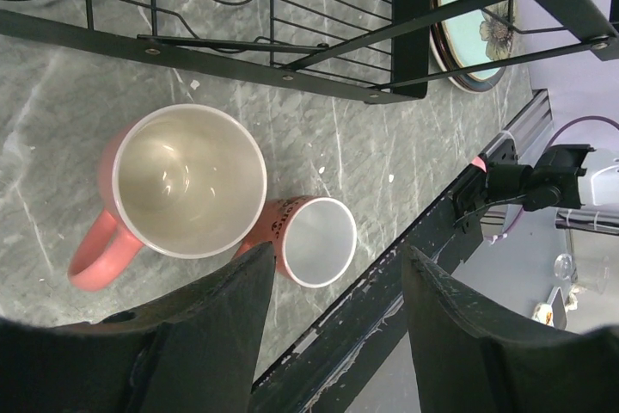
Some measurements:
**Rotating the image by a half turn, which half holds the pink mug at (x=182, y=175), right or left?**
right

**Suppose a light puff of air blows the smaller mug at (x=306, y=224) slightly toward the camera's left. Do the smaller mug at (x=306, y=224) and the pink mug at (x=182, y=175) end up further apart or closer together?**
closer together

